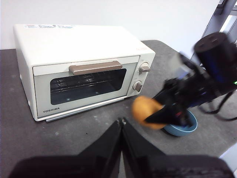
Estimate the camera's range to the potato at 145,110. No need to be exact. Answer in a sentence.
From the lens, the potato at 145,110 is about 41 cm away.
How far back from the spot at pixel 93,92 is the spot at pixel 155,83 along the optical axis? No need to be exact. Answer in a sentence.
Compared with the spot at pixel 93,92, the spot at pixel 155,83 is farther from the lens by 28 cm.
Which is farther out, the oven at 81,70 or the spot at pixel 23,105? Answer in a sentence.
Looking at the oven at 81,70 and the spot at pixel 23,105, the one further back is the spot at pixel 23,105.
